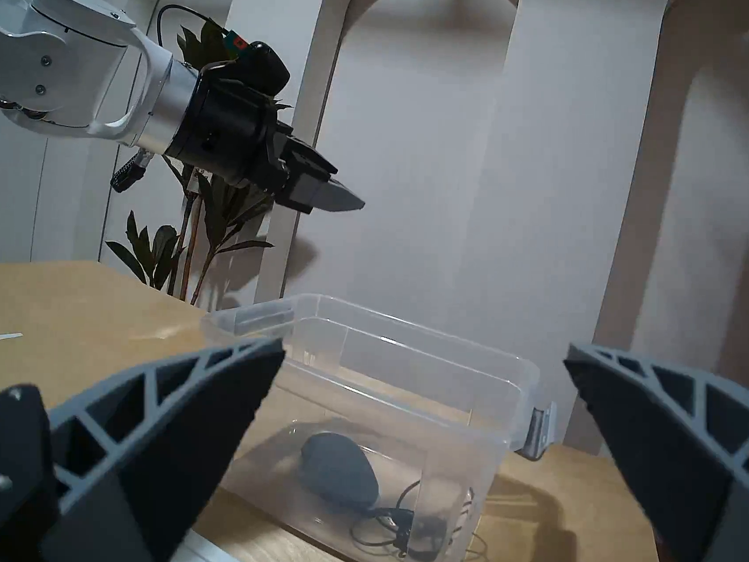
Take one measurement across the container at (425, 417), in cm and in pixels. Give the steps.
Physical size ≈ 23.3 cm
Edge pixels: (312, 537), (385, 315)
Apparent size = √((385 − 312)² + (537 − 315)²) = 234 px
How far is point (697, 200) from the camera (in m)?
1.456
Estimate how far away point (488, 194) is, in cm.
148.0
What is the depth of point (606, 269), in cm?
135.3
